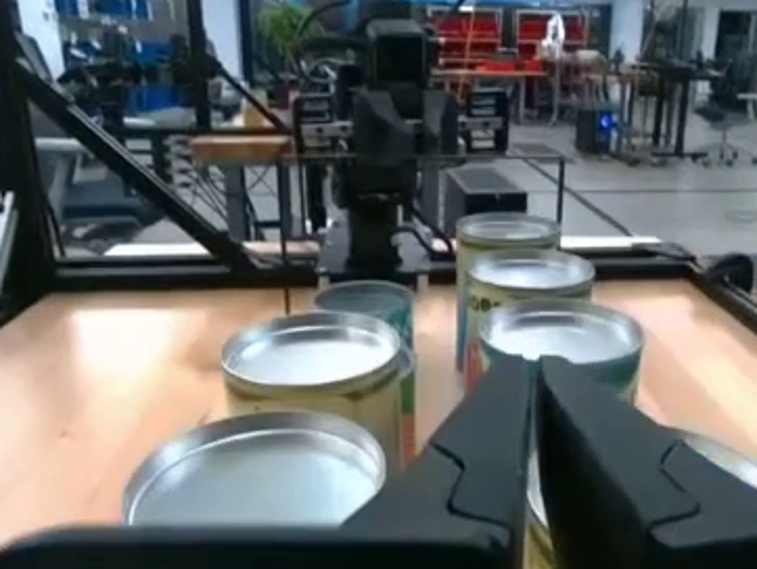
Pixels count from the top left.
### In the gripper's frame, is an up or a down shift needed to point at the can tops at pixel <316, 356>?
down

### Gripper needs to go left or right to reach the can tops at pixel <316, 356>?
left

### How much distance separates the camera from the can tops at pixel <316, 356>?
0.255 m

